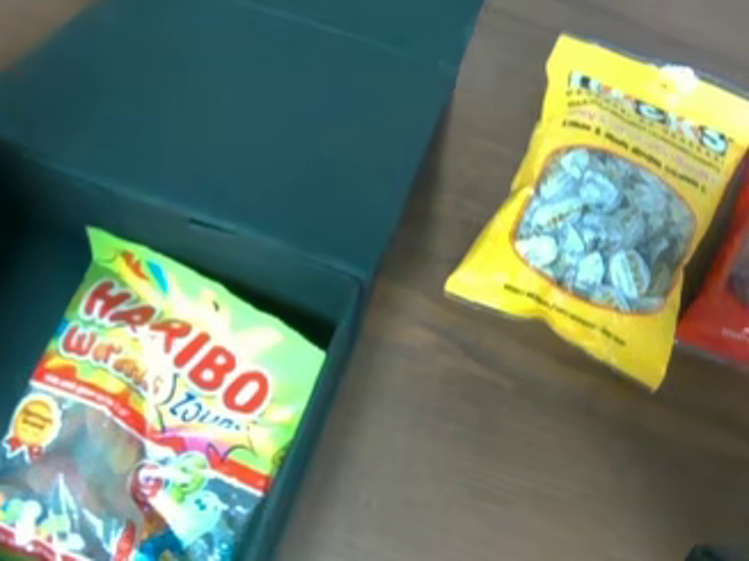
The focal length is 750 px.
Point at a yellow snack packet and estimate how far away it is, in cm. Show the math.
Pixel: (576, 257)
Opposite edges: (522, 160), (699, 242)
Size in pixels = √((699 − 522)² + (242 − 160)²) = 195 px
Real size ≈ 9.4 cm
Distance = focal length × real size / size in pixels = 750 × 9.4 / 195 = 36.2 cm
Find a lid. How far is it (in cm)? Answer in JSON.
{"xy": [234, 95], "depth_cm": 37.0}
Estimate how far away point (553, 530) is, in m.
0.349
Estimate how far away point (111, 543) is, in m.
0.315
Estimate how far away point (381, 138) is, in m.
0.364
